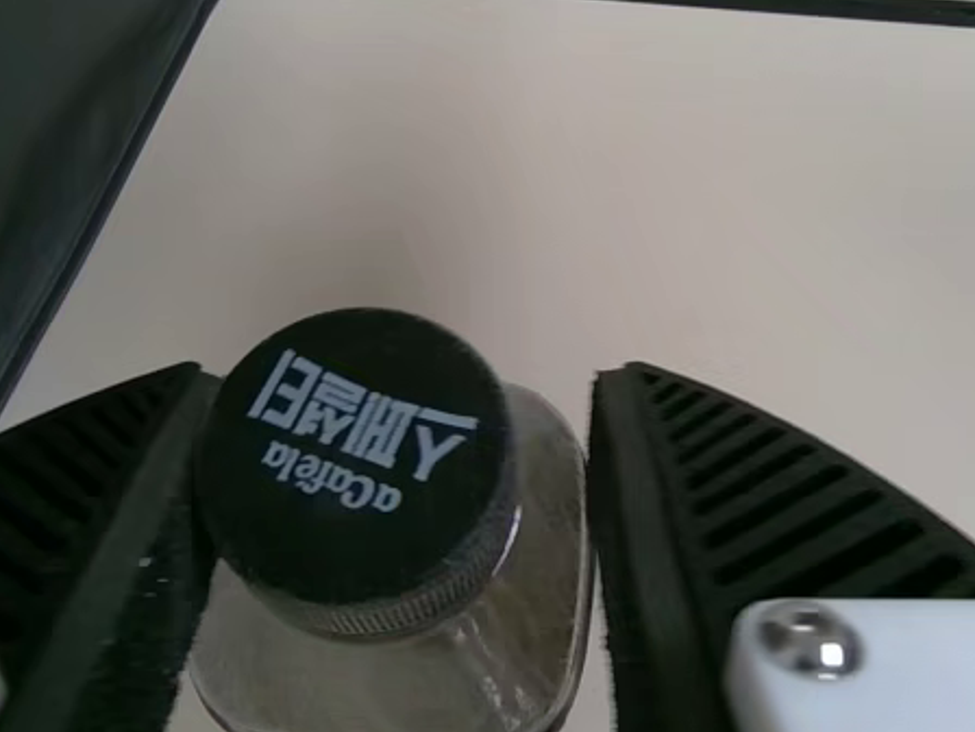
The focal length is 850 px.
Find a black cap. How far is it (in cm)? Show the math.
Position in the image: (355, 473)
Endpoints: (347, 310), (360, 634)
Span in pixels = √((360 − 347)² + (634 − 310)²) = 324 px
True span ≈ 4.0 cm
Distance = focal length × true span / span in pixels = 850 × 4.0 / 324 = 10.5 cm
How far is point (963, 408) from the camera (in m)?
0.264
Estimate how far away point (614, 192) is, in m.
0.318
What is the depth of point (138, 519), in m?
0.092
